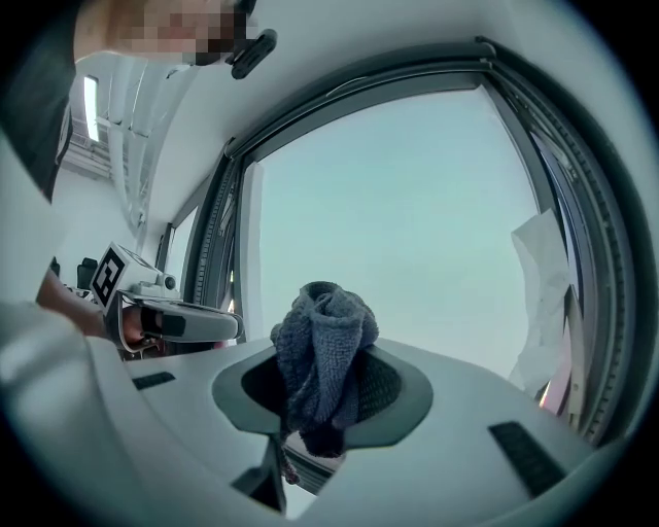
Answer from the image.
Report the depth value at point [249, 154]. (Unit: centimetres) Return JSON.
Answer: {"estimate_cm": 47.1}
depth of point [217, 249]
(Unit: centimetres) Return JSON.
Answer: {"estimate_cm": 43.4}
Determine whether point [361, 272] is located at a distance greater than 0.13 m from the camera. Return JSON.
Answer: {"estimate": true}
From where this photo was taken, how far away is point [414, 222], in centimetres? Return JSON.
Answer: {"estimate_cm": 26.4}
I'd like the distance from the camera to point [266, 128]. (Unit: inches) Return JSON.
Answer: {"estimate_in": 14.0}
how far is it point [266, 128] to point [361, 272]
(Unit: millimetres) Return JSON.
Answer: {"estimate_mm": 482}
